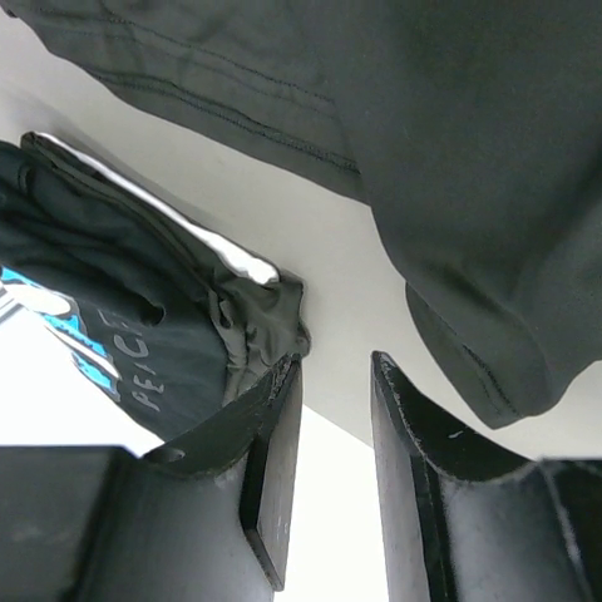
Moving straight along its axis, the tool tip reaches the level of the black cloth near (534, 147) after 0.05 m.
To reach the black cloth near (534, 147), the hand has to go right.
